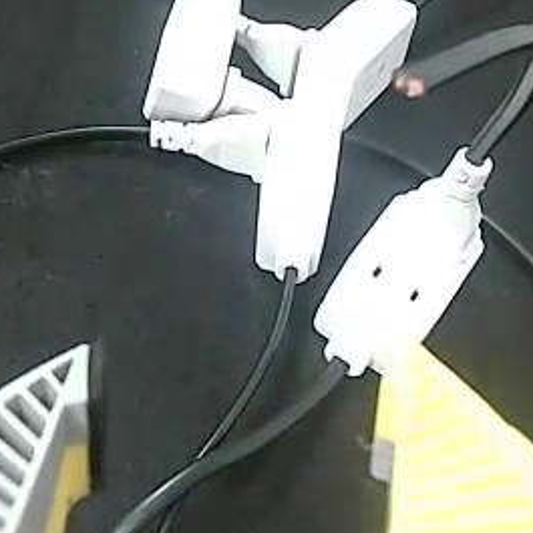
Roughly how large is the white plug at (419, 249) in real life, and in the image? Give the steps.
Real span ≈ 6.2 cm
Edges: (346, 360), (476, 165)
Apparent span = √((476 − 346)² + (360 − 165)²) = 234 px
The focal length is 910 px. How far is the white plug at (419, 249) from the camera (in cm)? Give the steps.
Depth = focal length × real span / apparent span = 910 × 6.2 / 234 = 24.1 cm
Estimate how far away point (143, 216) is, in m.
0.278
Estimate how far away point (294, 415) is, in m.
0.237
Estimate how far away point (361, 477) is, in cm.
24.1
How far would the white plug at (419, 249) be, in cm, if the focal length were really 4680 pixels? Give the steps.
Depth = focal length × real span / apparent span = 4680 × 6.2 / 234 = 124.0 cm
